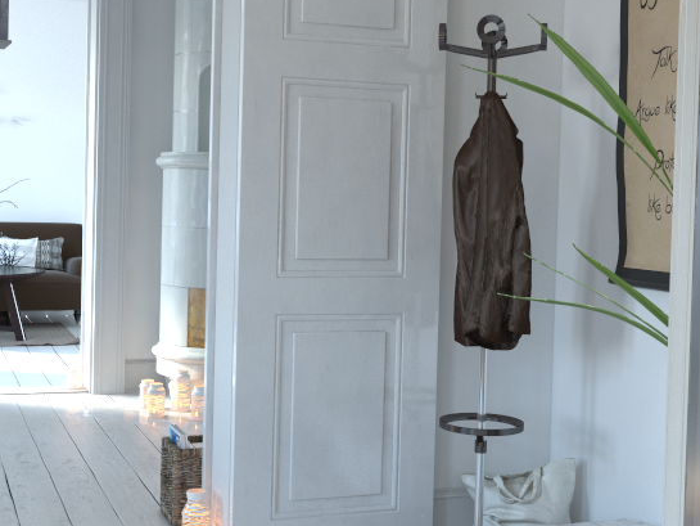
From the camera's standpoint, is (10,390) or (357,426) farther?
(10,390)

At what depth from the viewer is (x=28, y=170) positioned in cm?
999

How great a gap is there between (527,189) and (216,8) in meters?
1.19

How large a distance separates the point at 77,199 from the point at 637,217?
753cm

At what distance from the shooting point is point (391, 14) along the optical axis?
3.52 meters

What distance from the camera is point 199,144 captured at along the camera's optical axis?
602 cm

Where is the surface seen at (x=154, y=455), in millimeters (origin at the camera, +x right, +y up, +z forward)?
(-839, -827, 4903)

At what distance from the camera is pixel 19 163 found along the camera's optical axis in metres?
9.97

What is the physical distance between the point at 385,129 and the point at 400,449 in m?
1.01

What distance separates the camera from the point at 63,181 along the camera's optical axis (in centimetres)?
1011

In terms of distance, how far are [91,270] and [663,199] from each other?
3.83m

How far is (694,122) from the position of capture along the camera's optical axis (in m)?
2.04

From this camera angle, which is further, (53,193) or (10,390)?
(53,193)

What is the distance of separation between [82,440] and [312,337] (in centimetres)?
206

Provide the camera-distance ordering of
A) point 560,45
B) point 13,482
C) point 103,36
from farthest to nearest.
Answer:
point 103,36 > point 13,482 > point 560,45

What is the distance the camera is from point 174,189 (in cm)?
604

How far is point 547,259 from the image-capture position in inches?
153

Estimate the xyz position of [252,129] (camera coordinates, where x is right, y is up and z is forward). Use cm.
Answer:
(-29, 40, 339)

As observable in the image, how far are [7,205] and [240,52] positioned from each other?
7.10 metres

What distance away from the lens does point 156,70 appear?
20.9 ft

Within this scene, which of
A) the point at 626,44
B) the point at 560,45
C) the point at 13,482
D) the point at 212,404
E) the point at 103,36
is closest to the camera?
the point at 560,45

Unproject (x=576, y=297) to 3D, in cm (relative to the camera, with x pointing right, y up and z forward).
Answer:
(74, -11, 377)

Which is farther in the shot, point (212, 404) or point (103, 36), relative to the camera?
point (103, 36)
